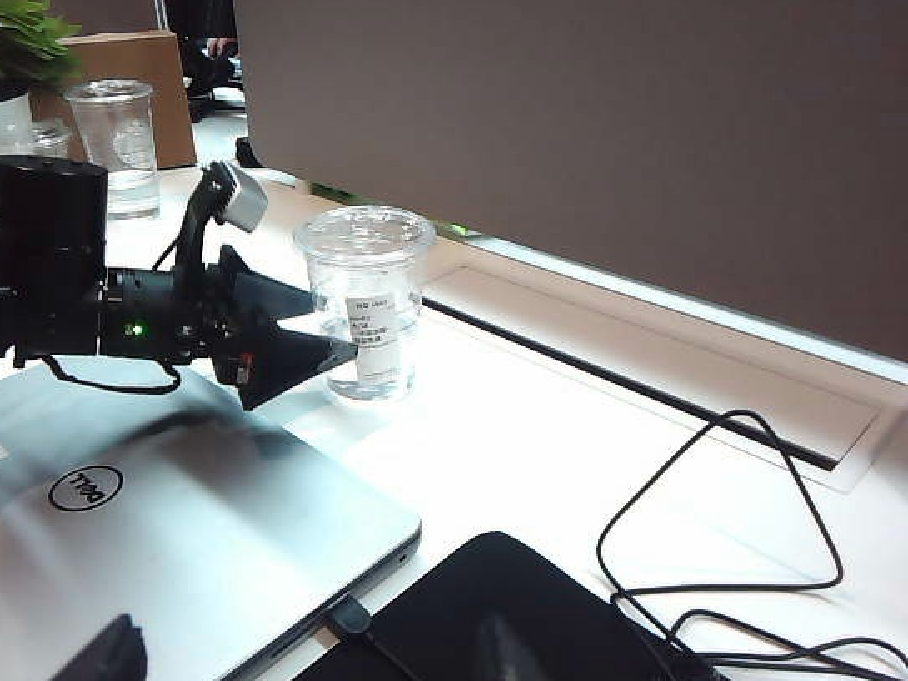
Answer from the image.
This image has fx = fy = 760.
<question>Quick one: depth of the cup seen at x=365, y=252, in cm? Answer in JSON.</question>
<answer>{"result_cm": 47.9}</answer>
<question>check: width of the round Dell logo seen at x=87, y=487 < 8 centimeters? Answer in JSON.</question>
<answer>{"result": true}</answer>
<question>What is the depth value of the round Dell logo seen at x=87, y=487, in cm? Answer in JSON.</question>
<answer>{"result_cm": 43.4}</answer>
